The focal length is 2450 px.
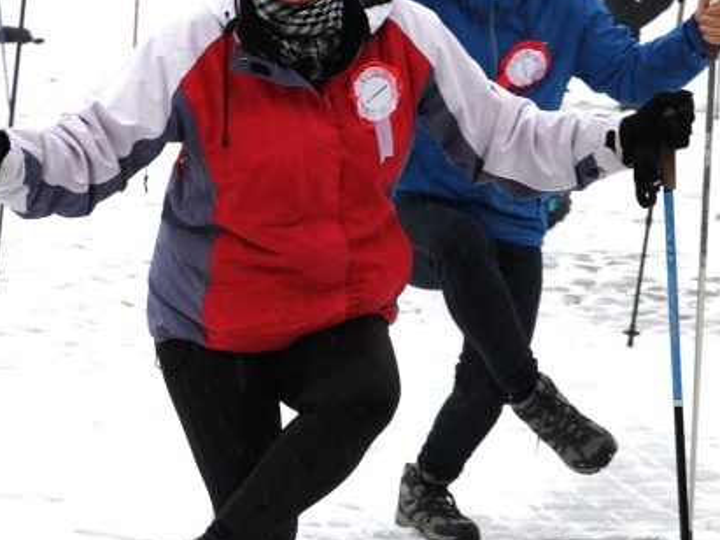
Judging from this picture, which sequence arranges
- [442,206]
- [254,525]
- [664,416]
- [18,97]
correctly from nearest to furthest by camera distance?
[254,525], [442,206], [664,416], [18,97]

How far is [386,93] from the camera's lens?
4319 mm

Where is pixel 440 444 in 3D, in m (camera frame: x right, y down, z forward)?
(0.20, 0.42, 5.96)

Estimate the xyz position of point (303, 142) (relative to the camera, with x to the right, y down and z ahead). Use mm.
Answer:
(-97, -219, 4223)

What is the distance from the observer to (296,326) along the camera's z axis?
4276 millimetres

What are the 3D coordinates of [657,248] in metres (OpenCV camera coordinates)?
(1.22, -0.09, 10.10)

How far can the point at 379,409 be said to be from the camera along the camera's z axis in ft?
14.0

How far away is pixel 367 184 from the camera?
432 centimetres

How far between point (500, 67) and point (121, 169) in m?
1.76

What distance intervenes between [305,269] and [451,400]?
5.82 ft

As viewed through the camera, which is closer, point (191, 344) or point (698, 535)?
point (191, 344)

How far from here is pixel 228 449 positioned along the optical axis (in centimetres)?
434

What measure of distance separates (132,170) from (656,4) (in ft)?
32.1

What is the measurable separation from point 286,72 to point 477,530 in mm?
2099

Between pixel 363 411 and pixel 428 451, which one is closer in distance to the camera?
pixel 363 411

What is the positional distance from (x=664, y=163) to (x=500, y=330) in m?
1.26

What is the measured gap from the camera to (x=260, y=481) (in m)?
4.19

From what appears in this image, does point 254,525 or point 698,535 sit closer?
point 254,525

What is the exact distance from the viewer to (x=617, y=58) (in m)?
5.67

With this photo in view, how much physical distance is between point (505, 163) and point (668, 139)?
0.34 m

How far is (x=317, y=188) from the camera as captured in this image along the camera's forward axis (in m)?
4.25

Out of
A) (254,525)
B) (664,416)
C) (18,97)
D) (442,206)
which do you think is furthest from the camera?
(18,97)

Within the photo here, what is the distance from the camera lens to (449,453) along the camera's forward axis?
5.97m
